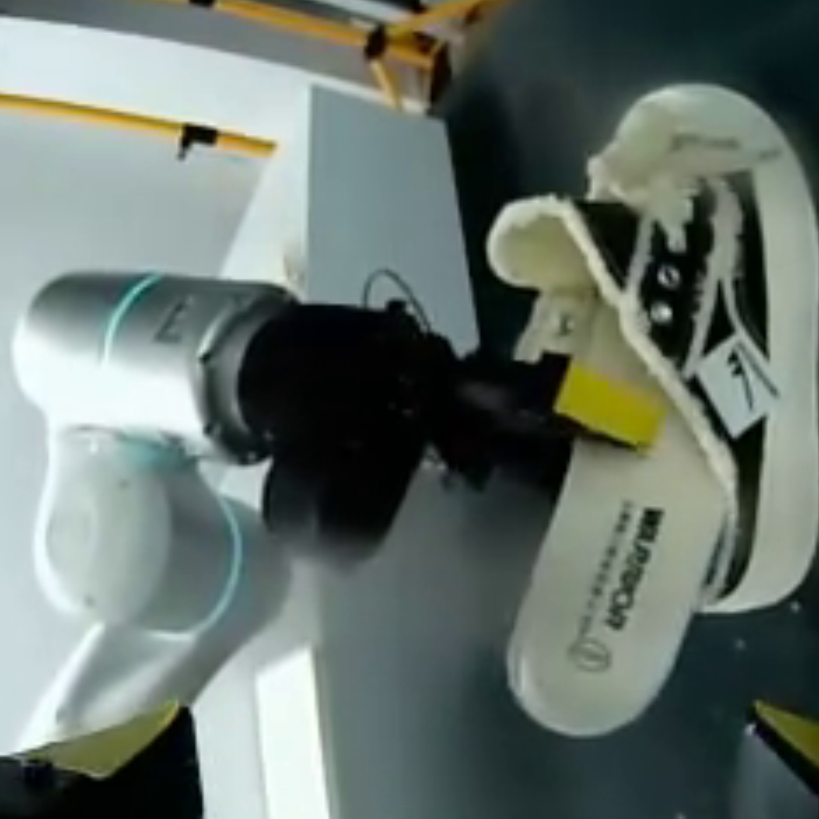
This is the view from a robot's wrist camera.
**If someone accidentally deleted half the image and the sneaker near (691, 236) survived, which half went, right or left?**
Left.

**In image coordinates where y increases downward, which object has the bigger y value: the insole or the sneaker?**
The insole.

